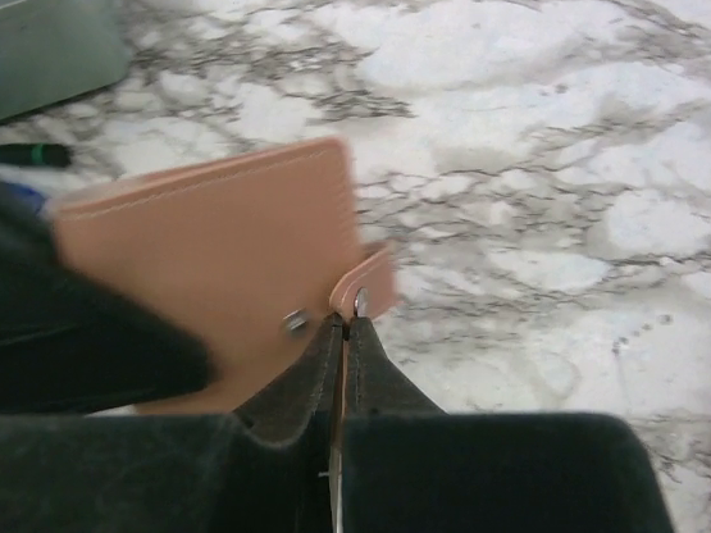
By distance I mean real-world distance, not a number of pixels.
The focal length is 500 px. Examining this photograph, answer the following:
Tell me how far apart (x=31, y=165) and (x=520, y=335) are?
34.9cm

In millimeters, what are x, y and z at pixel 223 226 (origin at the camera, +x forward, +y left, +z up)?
(132, 34, 11)

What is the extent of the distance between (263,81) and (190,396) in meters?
0.272

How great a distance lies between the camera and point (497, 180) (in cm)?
33.0

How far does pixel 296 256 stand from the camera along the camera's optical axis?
0.142 meters

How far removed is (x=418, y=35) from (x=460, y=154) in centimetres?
9.5

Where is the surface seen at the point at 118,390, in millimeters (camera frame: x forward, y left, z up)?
(133, 62, -32)

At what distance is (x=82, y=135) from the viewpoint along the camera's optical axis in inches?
14.26

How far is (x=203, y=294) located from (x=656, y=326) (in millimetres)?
286

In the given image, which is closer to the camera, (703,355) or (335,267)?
(335,267)

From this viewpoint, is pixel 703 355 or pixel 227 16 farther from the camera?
pixel 227 16

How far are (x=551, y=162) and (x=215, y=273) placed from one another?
26.6cm

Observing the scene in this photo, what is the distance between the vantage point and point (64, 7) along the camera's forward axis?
10.96 inches

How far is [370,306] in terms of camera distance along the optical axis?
0.157 m

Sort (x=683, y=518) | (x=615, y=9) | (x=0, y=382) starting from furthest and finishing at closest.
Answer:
(x=615, y=9) > (x=683, y=518) > (x=0, y=382)

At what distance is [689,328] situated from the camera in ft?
0.994

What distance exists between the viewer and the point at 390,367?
0.104m

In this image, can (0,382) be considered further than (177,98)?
No

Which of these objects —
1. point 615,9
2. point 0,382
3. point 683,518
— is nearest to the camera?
point 0,382

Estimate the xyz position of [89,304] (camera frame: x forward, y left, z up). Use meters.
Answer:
(0.122, 0.064, -0.009)

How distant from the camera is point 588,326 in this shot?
1.013 feet

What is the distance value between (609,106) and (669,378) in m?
0.181

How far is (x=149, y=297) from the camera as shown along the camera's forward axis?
13.2cm
